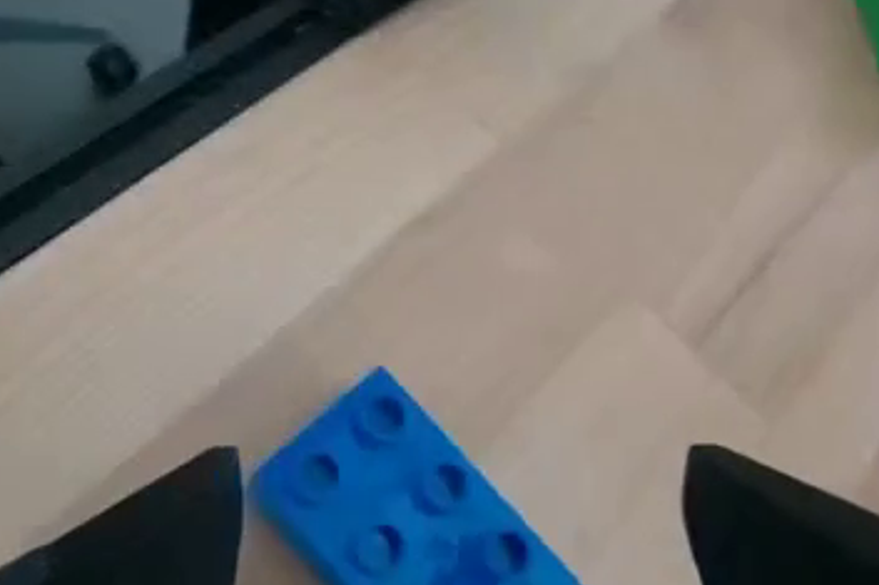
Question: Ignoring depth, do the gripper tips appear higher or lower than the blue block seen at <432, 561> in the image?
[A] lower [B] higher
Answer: B

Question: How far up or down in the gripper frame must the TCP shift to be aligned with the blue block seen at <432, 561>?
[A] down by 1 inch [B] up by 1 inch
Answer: A

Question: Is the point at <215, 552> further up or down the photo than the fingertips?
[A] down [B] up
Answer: A

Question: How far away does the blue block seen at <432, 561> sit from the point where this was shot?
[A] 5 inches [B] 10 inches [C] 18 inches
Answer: A

